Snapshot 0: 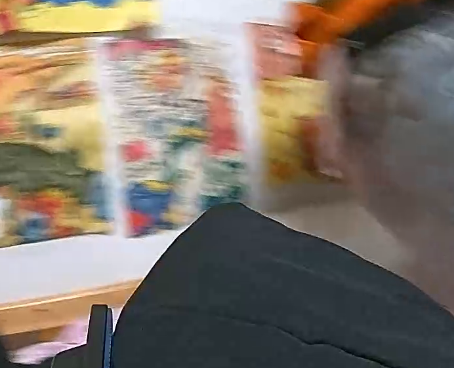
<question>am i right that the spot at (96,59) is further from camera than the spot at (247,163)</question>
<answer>nope</answer>
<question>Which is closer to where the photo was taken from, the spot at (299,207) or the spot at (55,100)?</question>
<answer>I'd say the spot at (55,100).</answer>
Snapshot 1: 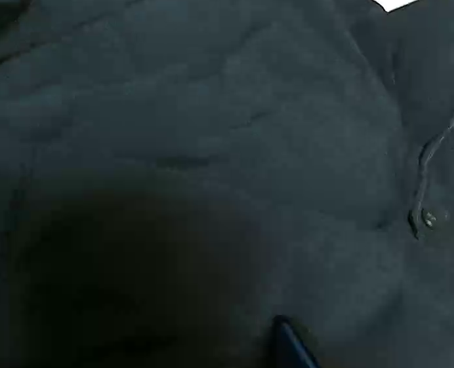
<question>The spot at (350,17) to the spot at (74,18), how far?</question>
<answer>About 166 mm.</answer>
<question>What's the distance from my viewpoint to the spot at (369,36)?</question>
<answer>241 mm or so.</answer>
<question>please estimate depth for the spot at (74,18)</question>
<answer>Close to 156 mm.</answer>
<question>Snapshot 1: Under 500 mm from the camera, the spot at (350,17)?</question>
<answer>yep</answer>
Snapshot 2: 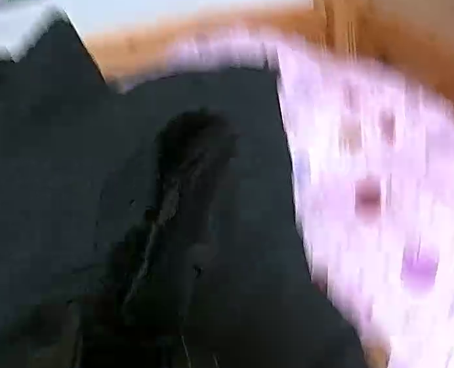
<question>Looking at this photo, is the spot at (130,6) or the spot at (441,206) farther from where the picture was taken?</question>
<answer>The spot at (130,6) is further.</answer>
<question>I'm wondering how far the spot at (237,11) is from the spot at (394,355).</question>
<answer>roughly 555 mm</answer>
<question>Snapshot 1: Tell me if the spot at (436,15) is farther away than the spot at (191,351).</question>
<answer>yep</answer>
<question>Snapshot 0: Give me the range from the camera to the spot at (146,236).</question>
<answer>676 mm.</answer>
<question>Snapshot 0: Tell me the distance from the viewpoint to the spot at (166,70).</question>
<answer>668 mm or so.</answer>
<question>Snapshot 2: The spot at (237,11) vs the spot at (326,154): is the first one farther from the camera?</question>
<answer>yep</answer>
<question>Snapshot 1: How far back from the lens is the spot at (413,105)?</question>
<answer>Roughly 252 mm from the viewpoint.</answer>
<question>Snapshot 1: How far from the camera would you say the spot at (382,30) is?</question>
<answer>Estimated at 242 mm.</answer>
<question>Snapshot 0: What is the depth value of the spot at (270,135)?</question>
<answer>That's 759 mm.</answer>
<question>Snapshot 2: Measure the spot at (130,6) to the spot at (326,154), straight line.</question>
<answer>Best guess: 411 mm.</answer>
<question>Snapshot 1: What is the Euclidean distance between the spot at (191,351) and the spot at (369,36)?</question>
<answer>I get 217 mm.</answer>
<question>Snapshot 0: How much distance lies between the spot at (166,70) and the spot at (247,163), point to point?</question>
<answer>~215 mm</answer>
